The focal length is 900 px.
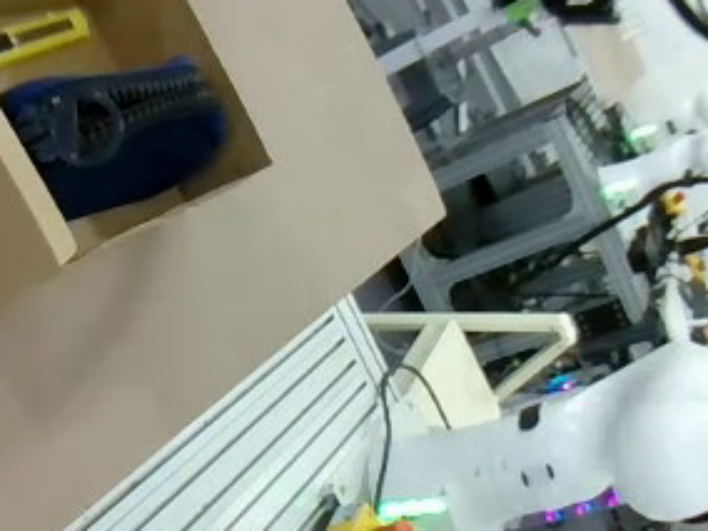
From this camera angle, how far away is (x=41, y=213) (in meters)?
0.44

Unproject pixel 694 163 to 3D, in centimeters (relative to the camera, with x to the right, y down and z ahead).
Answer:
(93.2, -29.7, 236.9)

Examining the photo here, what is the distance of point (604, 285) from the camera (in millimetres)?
2590

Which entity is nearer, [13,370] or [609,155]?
[13,370]

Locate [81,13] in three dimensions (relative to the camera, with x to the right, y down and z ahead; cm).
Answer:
(-19.8, -19.5, 64.7)

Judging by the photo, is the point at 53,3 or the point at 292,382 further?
the point at 292,382

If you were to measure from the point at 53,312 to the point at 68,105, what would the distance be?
0.14 metres

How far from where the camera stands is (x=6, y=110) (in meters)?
0.47

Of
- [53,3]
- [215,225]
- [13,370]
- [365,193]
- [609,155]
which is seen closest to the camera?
[13,370]

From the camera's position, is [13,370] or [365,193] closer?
[13,370]

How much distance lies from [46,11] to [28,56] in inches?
2.31

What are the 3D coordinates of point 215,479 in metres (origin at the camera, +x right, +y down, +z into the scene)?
(-0.125, 0.196, 0.806)

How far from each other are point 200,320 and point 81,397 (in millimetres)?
139

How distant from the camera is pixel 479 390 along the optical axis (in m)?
1.46

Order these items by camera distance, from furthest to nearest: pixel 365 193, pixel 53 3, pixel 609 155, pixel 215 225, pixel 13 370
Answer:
pixel 609 155
pixel 365 193
pixel 215 225
pixel 53 3
pixel 13 370

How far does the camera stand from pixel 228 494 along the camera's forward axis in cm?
81.2

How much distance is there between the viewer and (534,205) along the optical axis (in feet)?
9.15

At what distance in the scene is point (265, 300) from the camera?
73.0 centimetres

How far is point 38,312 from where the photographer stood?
0.53m

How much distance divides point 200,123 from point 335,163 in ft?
1.08

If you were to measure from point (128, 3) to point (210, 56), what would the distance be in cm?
8.0

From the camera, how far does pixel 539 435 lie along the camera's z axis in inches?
35.72

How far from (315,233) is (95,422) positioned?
0.34m
